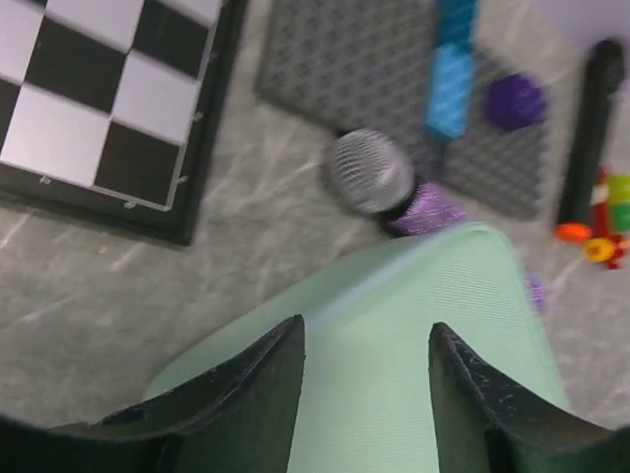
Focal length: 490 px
[request] Tell me whether the chessboard at pixel (x=89, y=90) sits left of the fingers. (yes/no)
[reply] Yes
[request] fingertips to the microphone at pixel (x=371, y=170) under 8 cm? (yes/no)
[reply] No
[request] Suppose you drive the end effector forward by 9 cm. Would you still come up short of the chessboard at pixel (x=89, y=90)? (yes/no)
[reply] Yes
